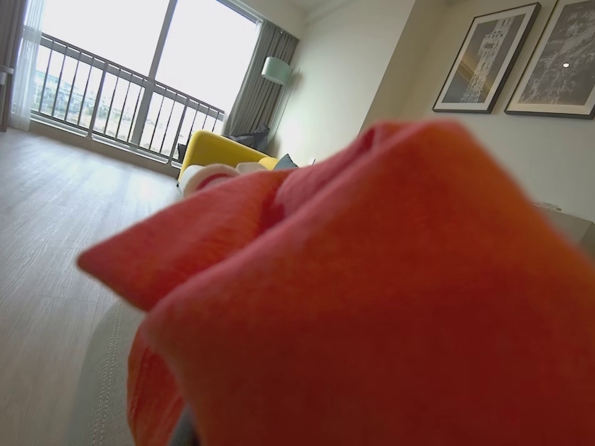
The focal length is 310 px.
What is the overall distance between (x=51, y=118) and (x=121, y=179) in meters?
1.191

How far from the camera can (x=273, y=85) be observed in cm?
340.5

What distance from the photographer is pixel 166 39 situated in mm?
2967

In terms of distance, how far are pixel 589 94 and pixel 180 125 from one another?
322.9 cm

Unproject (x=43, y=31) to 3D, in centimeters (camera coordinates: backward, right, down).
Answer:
(-252.4, -225.7, -171.3)

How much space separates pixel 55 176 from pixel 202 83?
1916 millimetres

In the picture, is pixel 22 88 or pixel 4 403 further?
pixel 22 88

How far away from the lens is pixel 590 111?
124.0 cm

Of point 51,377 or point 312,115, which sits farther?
point 312,115

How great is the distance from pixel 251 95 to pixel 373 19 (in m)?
1.507

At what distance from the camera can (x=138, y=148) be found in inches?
123.03

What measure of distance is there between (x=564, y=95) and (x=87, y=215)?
2.295 meters

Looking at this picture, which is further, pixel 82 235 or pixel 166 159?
pixel 166 159

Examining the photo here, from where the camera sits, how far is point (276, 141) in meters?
3.229

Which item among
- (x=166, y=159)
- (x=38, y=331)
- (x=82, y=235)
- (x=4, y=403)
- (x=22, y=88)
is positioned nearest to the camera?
(x=4, y=403)

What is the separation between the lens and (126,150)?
9.793ft

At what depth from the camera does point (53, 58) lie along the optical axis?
261.3 centimetres

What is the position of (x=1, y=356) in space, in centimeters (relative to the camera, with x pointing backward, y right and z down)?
(-65.6, -68.8, 31.2)

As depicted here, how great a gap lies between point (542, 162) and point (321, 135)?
1505mm

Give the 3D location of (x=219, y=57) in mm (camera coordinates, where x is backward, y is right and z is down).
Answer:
(-3228, -838, -1778)

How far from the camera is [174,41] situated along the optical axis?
3012 mm

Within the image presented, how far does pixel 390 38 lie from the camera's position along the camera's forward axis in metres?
2.087

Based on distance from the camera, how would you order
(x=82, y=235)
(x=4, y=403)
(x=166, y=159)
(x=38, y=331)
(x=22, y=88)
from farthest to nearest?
(x=166, y=159), (x=22, y=88), (x=82, y=235), (x=38, y=331), (x=4, y=403)
